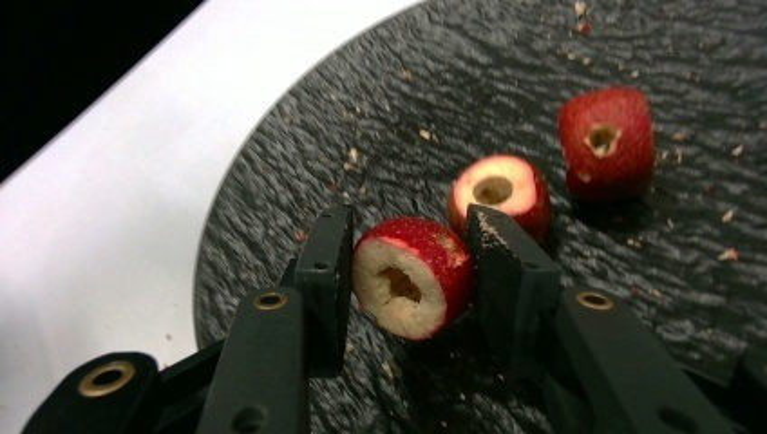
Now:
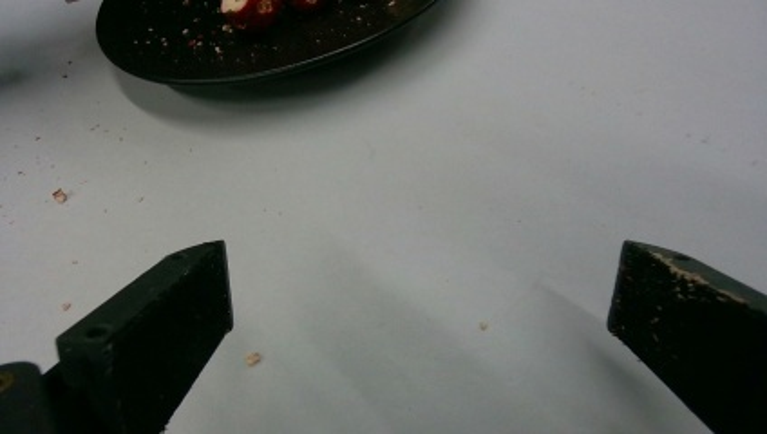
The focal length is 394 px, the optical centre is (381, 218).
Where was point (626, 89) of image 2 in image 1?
out of view
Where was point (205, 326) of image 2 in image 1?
on the gripper
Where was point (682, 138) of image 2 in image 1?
out of view
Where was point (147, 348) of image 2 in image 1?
on the gripper
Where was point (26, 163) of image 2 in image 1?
out of view
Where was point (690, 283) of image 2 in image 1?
on the gripper
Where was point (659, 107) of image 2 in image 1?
out of view
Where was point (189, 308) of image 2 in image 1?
on the gripper
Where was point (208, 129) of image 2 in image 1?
out of view
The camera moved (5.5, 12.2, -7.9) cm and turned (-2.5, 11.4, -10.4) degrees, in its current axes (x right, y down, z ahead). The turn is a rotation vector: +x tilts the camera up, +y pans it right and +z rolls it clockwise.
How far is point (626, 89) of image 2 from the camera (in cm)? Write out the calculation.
Match in image 1: out of view, so can't triangulate
Depth ≈ 15.1 cm
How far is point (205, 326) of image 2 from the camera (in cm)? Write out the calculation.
Match in image 1: it moves with the camera, so can't triangulate
Depth ≈ 7.7 cm
